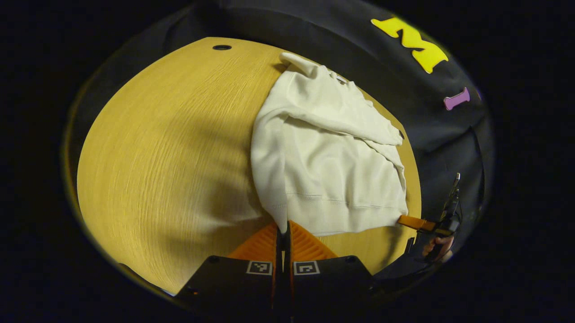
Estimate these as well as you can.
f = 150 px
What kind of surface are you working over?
I'm working over a light wooden tabletop with dark surroundings.
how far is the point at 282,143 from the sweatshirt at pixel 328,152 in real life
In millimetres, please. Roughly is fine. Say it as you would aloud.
Eighty-two millimetres.
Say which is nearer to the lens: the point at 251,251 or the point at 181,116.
The point at 251,251.
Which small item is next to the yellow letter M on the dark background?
A small purple piece
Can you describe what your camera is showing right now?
A crumpled off-white garment lies on a wooden table in front of my gripper, with a yellow letter M and a small purple piece on the dark background beyond.
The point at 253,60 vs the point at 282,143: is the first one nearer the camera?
No.
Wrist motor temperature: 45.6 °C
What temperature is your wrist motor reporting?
45.6 °C
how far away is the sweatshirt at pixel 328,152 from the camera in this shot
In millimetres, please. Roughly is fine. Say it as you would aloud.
Two hundred fourteen millimetres.
